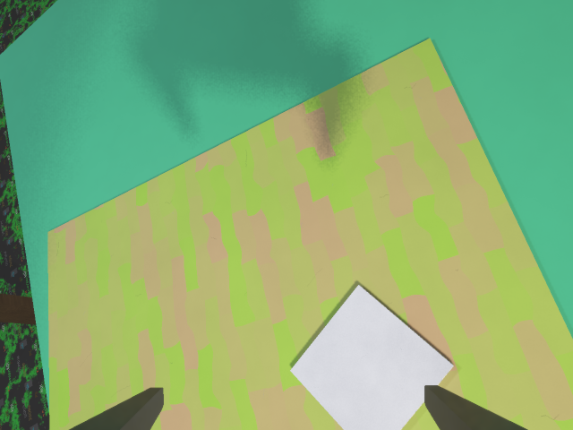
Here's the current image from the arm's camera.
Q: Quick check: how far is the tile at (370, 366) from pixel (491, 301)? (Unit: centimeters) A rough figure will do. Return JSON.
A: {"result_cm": 9}
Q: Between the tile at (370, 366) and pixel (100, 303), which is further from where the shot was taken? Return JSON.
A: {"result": "pixel (100, 303)"}
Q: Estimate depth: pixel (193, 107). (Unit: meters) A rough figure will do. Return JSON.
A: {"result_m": 0.45}
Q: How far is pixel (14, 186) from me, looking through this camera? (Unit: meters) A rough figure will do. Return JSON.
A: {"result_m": 2.06}
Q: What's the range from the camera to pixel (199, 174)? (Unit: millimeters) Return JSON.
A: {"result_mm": 417}
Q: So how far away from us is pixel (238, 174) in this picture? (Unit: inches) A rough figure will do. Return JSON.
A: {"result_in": 16}
